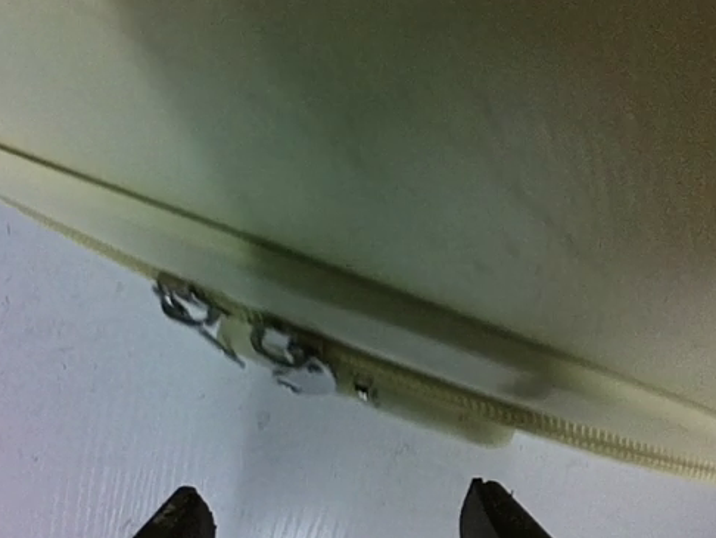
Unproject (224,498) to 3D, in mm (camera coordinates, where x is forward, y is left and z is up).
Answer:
(188, 54, -95)

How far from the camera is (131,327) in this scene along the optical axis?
0.667 ft

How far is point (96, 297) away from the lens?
206 mm

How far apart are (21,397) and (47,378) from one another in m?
0.018

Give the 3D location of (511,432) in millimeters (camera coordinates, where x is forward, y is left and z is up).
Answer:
(198, -65, -68)

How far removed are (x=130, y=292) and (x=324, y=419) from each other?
101 millimetres

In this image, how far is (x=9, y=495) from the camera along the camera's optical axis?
182 mm

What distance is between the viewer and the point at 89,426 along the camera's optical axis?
0.193 metres

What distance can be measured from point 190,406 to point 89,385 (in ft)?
0.161

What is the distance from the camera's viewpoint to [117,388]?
0.197 meters

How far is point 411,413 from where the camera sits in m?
0.199

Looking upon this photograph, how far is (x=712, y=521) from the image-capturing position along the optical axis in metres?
0.187

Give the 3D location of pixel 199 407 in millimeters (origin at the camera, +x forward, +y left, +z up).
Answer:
(197, 65, -58)

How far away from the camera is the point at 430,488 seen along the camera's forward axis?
19.2 cm

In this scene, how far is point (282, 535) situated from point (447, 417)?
8.3 cm

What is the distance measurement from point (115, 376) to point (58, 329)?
3.7 cm

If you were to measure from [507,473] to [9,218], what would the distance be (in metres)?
0.264

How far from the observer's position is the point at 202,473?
19.0cm
